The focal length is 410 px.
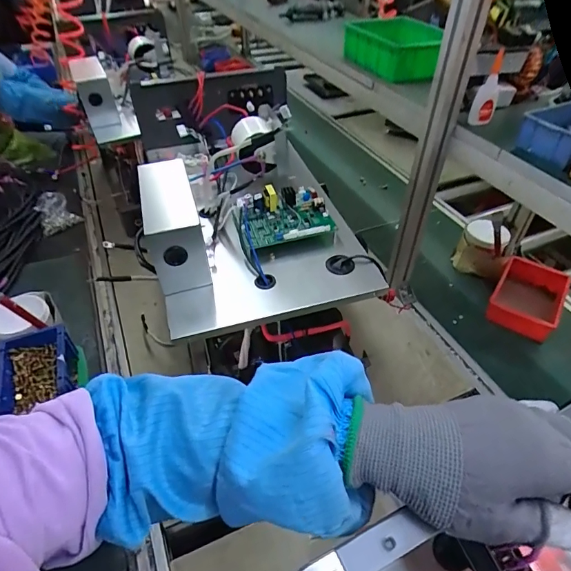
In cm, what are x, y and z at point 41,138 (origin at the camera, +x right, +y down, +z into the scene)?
(-101.9, -61.2, 173.0)

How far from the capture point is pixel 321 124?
3.777ft

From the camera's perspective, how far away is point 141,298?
0.98m

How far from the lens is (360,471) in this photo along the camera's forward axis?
0.24 meters

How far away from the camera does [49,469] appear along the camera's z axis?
236mm

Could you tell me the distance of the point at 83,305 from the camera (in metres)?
0.95

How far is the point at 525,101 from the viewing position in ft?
2.63

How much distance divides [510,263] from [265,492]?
951mm

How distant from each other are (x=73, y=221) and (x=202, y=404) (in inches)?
42.48

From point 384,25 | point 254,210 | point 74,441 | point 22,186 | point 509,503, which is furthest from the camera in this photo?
point 22,186

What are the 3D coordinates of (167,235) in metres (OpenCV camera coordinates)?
(-0.150, -0.063, 0.525)

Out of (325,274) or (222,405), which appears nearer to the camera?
(222,405)

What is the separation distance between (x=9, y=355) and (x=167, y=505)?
565 millimetres

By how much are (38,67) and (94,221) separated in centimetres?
104.2

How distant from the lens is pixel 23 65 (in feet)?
6.28

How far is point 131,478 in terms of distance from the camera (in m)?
0.25

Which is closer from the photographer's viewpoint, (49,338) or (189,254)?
(189,254)

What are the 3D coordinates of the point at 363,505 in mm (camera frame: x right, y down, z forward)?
(49, 140, 263)

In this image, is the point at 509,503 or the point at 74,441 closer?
the point at 509,503

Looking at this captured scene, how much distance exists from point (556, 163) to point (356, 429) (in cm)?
57.3

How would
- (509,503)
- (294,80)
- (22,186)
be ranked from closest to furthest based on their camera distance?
1. (509,503)
2. (22,186)
3. (294,80)

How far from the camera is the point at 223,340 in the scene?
0.71m

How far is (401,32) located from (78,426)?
3.759ft
